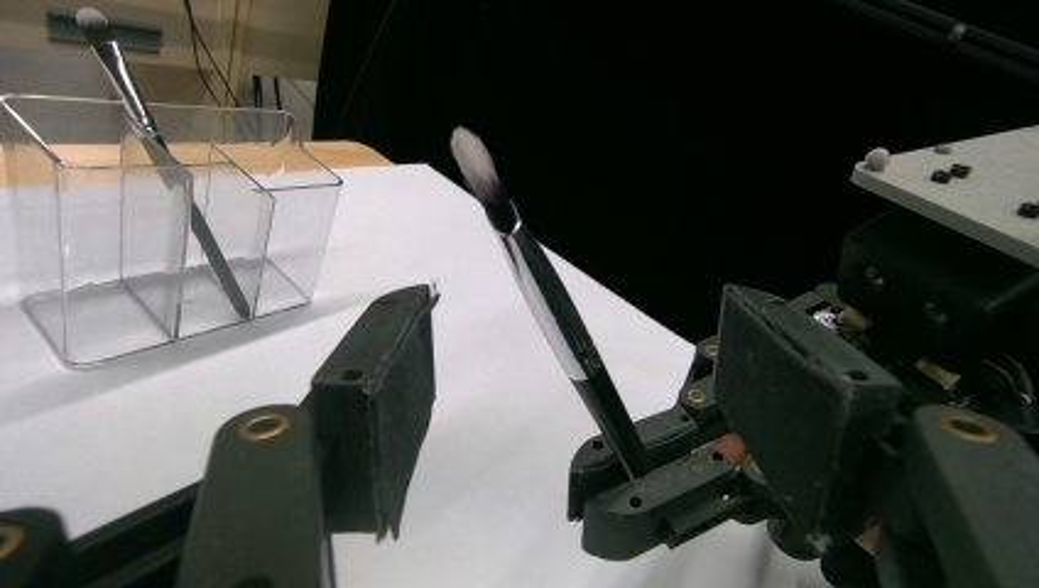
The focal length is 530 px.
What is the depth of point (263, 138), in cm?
30.0
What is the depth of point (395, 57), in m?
1.260
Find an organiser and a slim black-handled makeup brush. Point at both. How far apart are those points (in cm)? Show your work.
Organiser: pixel (123, 290), depth ≈ 23.2 cm
Slim black-handled makeup brush: pixel (579, 349), depth ≈ 9.8 cm
Offset in the image plane ≈ 18.6 cm
Depth offset = 23.2 − 9.8 = 13.4 cm
Total distance = √(offset in the image plane² + depth offset²) = √(18.6² + 13.4²) = 22.9 cm
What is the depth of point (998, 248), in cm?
12.5
